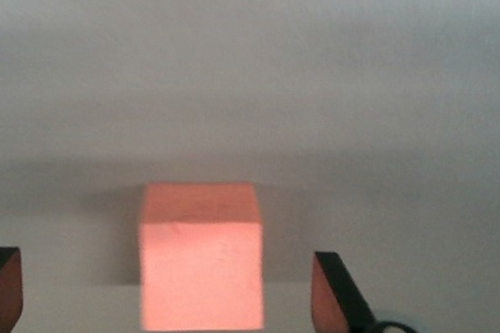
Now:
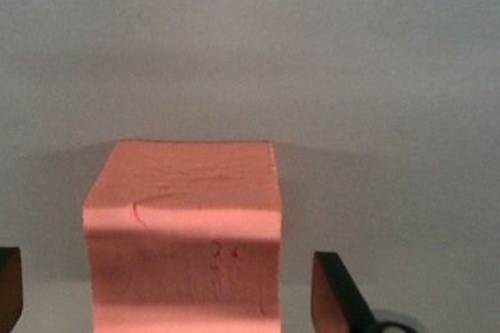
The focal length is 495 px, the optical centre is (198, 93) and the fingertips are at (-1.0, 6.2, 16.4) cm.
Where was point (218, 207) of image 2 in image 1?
[223, 222]
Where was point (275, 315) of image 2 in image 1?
[259, 290]
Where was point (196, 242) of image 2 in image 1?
[210, 243]
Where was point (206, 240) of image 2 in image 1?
[217, 242]
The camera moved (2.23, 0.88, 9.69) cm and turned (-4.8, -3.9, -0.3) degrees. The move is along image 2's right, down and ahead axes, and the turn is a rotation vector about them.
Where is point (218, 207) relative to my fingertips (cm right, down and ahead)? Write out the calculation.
Match in image 1: (223, 222)
Lens distortion: small
Corrected for the turn = (223, 222) rotated by (4.8, 3.9, 0.3) degrees = (256, 179)
Shift in x = 256 - 218 = 38 px
Pixels from centre = 256 - 198 = 58 px
Depth = (focal length * move right - pixels from centre * move ahead) / shift = (495 * 2.23 - 58 * 9.69) / 38 = (1103.85 - 562.02) / 38 = 541.83 / 38 = 14.3 cm
Right of the camera = (x - centre x) * depth / focal length = (218 - 198) * 14.3 / 495 = 0.6 cm
Down from the camera = (y - centre y) * depth / focal length = (207 - 93) * 14.3 / 495 = 3.3 cm
From the fingertips = (right, down, depth) - fingertips = (0.6, 3.3, 14.3) - (-1.0, 6.2, 16.4) = (1.6, -2.9, -2.1) cm
Between the fingers? no
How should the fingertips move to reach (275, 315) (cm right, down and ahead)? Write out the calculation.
Match in image 1: (259, 290)
Lens distortion: small
Corrected for the turn = (259, 290) rotated by (4.8, 3.9, 0.3) degrees = (290, 246)
Shift in y = 246 - 315 = -69 px
Pixels from centre = 246 - 93 = 153 px
Depth = (focal length * move down - pixels from centre * move ahead) / shift = (495 * 0.88 - 153 * 9.69) / (-69) = (435.6 - 1482.57) / (-69) = -1046.97 / (-69) = 15.2 cm
Right of the camera = (x - centre x) * depth / focal length = (275 - 198) * 15.2 / 495 = 2.4 cm
Down from the camera = (y - centre y) * depth / focal length = (315 - 93) * 15.2 / 495 = 6.8 cm
From the fingertips = (right, down, depth) - fingertips = (2.4, 6.8, 15.2) - (-1.0, 6.2, 16.4) = (3.4, 0.6, -1.2) cm
Between the fingers? maybe
